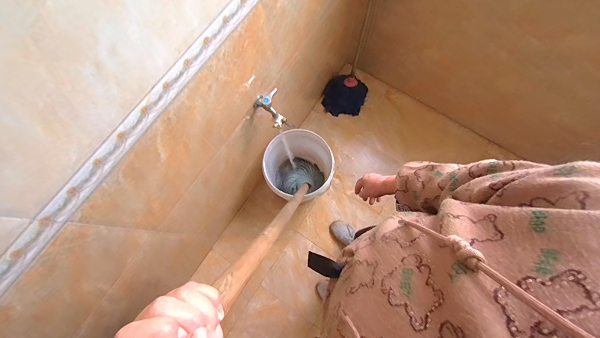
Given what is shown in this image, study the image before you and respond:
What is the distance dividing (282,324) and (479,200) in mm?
1185

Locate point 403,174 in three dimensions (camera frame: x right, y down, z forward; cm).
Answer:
(21.0, 1.1, 55.4)

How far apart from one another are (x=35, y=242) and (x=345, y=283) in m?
0.510

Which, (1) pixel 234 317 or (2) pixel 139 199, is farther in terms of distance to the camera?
(1) pixel 234 317

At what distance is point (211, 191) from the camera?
0.987 metres

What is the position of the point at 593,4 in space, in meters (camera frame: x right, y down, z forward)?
(0.835, -0.468, 0.776)

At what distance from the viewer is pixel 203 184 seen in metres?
0.883

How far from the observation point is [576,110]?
1059mm

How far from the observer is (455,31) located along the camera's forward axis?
3.530ft

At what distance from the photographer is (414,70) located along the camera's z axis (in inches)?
53.46

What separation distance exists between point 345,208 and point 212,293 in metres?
1.215

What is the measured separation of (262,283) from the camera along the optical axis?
1286 mm

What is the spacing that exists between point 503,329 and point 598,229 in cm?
9.1

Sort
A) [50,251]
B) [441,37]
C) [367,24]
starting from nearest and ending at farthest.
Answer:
1. [50,251]
2. [441,37]
3. [367,24]

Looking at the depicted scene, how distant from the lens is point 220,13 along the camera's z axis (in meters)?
0.533

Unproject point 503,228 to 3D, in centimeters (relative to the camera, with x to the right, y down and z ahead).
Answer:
(17.1, 4.9, 22.9)

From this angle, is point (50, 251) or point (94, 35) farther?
point (50, 251)

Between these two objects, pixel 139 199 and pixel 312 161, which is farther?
pixel 312 161

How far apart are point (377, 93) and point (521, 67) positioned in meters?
0.635

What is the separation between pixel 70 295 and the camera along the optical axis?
0.608m

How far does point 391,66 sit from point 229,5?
1086mm

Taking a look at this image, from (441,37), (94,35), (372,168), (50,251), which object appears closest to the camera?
(94,35)

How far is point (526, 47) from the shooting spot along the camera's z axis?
0.986m
